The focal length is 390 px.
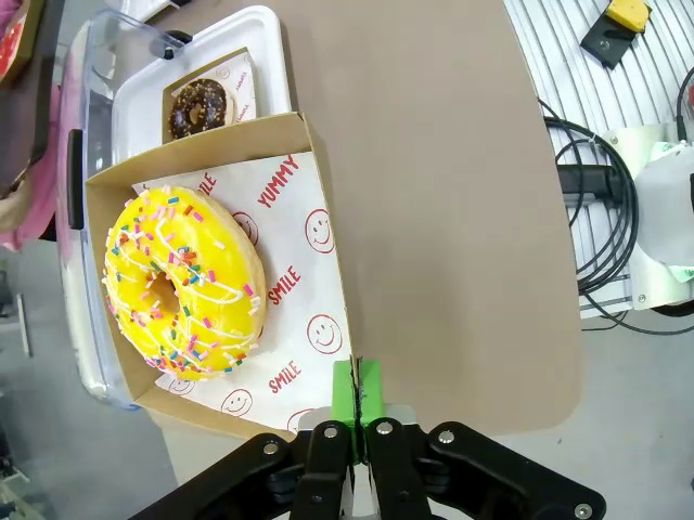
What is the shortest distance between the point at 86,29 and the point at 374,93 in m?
0.33

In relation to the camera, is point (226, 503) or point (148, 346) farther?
point (148, 346)

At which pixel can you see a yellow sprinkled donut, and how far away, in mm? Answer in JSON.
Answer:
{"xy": [183, 283], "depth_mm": 151}

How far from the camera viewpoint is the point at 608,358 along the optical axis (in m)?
0.95

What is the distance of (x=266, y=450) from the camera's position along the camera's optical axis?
9.5 cm

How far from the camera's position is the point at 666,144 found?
0.38 meters

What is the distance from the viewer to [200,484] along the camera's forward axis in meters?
0.08

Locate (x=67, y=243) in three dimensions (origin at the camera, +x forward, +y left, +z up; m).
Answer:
(0.307, 0.265, 0.022)

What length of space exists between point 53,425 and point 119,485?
2.758ft

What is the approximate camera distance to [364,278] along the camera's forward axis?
0.40m

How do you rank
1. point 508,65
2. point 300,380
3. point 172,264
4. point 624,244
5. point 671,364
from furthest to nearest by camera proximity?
point 671,364, point 624,244, point 508,65, point 300,380, point 172,264

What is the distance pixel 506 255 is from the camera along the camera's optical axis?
1.161ft

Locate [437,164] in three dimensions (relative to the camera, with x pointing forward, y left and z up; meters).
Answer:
(0.372, -0.090, 0.100)

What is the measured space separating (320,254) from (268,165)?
4.8 centimetres

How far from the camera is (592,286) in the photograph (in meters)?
0.42

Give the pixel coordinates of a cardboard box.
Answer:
(324,174)

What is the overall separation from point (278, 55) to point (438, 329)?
0.35 meters

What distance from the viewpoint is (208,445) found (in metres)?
1.52

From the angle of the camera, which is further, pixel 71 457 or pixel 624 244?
pixel 71 457
